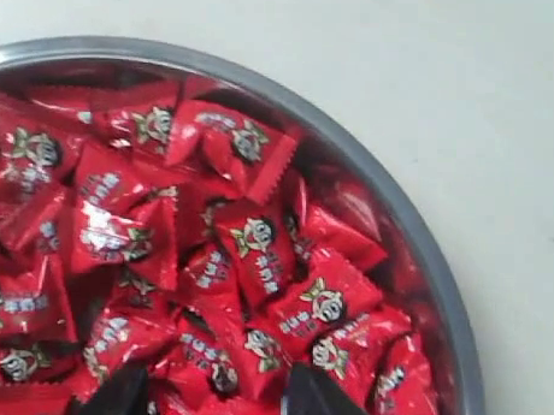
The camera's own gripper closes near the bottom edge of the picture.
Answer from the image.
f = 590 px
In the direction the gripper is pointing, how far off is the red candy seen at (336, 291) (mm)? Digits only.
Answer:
81
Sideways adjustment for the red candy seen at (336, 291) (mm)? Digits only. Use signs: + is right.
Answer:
40
